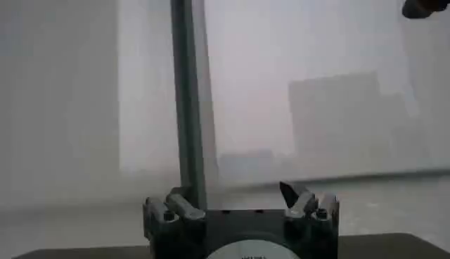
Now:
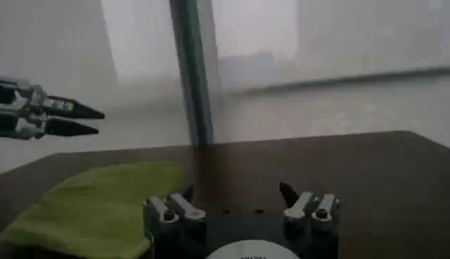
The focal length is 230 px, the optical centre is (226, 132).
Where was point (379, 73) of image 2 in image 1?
[374, 172]
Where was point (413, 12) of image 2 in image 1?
[391, 119]
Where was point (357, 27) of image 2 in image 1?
[345, 130]
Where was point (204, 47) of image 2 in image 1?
[206, 145]
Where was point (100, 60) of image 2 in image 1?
[108, 154]
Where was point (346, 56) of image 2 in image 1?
[339, 156]
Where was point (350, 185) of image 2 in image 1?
out of view
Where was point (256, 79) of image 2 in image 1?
[254, 175]
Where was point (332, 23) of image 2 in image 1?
[321, 127]
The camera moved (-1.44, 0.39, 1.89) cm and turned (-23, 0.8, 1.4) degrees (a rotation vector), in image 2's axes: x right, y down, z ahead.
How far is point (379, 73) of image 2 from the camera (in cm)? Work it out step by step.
Same point in image 1: (374, 172)
Lens distortion: small
Without the rotation = (374, 172) rotated by (23, -0.8, -1.4) degrees = (371, 75)
Parallax in x = 371 - 379 = -8 px, too small to triangulate
Depth ~ 77.2 cm
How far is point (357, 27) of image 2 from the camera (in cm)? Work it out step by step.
Same point in image 1: (345, 130)
Lens distortion: small
Without the rotation = (345, 130) rotated by (23, -0.8, -1.4) degrees = (350, 29)
Parallax in x = 350 - 357 = -7 px, too small to triangulate
Depth ~ 75.0 cm
